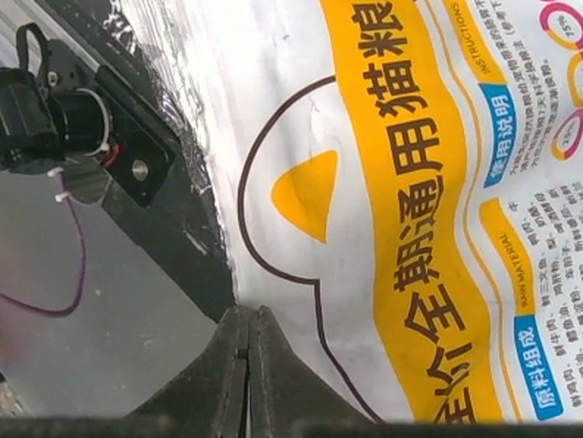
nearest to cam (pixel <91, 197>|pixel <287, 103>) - pixel <287, 103>
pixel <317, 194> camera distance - 13.7cm
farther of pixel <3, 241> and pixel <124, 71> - pixel <3, 241>
